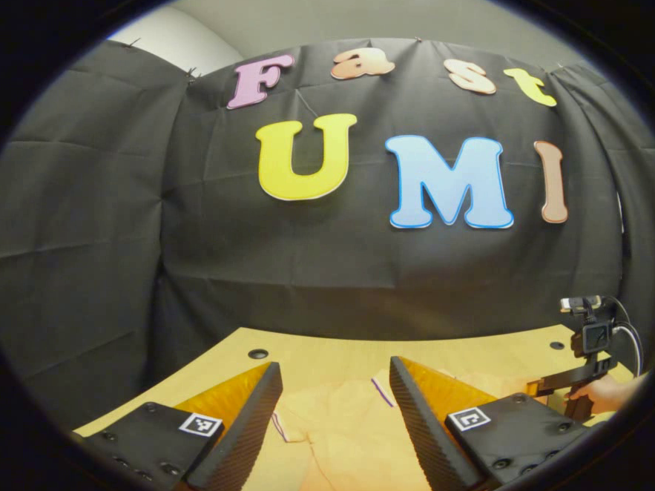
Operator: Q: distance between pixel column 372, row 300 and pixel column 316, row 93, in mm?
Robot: 601 mm
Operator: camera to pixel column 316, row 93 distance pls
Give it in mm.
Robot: 498 mm
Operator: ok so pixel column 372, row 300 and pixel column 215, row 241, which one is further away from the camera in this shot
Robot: Pixel column 215, row 241
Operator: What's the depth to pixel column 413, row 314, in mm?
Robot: 480 mm
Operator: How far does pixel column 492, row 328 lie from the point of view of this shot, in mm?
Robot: 427 mm
